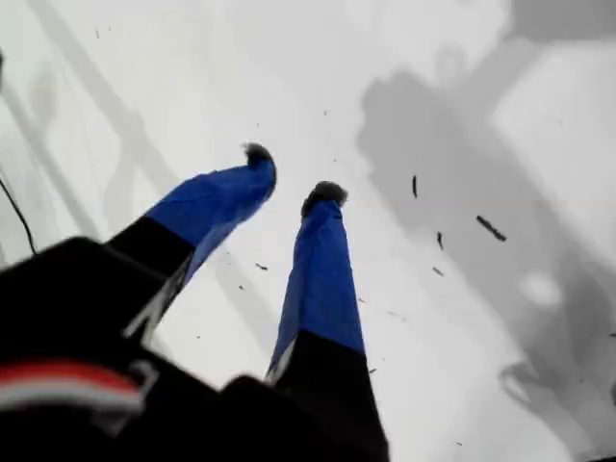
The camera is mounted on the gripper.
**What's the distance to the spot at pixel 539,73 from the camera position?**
16.8 centimeters.

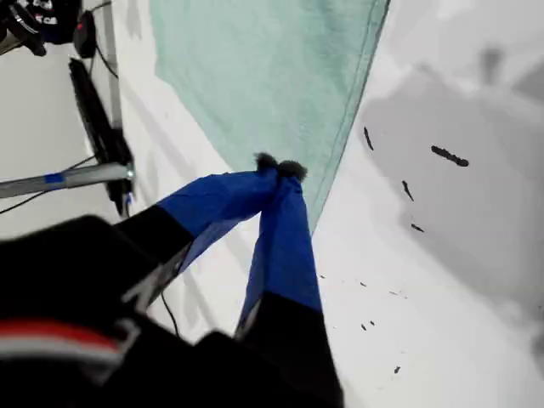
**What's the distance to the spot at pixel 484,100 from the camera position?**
12.1 centimeters.

